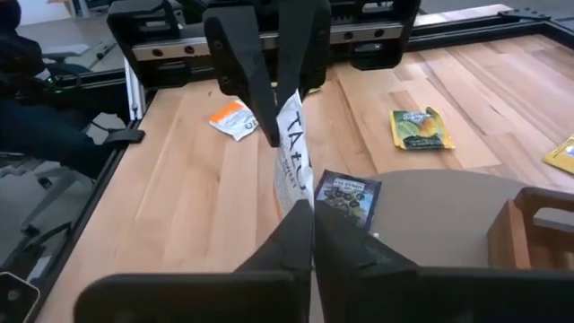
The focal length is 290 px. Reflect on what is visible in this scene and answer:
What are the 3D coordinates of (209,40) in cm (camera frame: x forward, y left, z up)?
(16.6, 4.3, 7.0)

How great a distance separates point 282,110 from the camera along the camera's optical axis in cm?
14.1

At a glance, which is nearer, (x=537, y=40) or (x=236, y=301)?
(x=236, y=301)

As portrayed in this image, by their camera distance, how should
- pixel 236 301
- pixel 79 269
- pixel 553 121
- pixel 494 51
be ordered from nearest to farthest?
pixel 236 301 < pixel 79 269 < pixel 553 121 < pixel 494 51

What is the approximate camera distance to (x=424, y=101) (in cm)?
42.1

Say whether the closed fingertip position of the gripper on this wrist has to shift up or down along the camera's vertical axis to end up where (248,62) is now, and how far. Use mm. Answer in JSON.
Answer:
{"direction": "up", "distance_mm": 72}

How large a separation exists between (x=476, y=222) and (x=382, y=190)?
8.9cm

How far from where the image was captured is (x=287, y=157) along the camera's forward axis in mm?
132

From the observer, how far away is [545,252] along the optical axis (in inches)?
9.11

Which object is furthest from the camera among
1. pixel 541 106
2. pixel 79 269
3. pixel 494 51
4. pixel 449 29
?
pixel 449 29

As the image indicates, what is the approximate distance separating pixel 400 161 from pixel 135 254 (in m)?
0.302

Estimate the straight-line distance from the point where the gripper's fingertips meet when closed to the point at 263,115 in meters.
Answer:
0.058

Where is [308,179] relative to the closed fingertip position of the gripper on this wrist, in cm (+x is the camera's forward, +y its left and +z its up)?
(0.8, 0.1, 1.2)

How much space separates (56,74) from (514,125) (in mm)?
794

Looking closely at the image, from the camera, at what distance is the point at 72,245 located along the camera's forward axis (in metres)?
0.307

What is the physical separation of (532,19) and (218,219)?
26.16 inches

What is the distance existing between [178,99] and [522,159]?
50.8 cm

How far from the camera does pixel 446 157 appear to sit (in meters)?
0.335

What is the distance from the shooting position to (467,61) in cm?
49.2

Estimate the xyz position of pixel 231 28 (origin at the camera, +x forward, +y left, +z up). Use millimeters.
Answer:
(156, 29, 73)

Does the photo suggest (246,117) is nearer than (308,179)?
No

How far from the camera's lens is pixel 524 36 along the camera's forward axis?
53.5cm

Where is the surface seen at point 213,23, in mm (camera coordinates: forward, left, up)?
(158, 39, 76)

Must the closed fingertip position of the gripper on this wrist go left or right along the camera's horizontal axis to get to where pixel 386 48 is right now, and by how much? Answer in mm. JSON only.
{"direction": "right", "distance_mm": 63}

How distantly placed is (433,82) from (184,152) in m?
0.393

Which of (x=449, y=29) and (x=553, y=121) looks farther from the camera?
(x=449, y=29)

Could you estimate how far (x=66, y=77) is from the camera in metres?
0.586
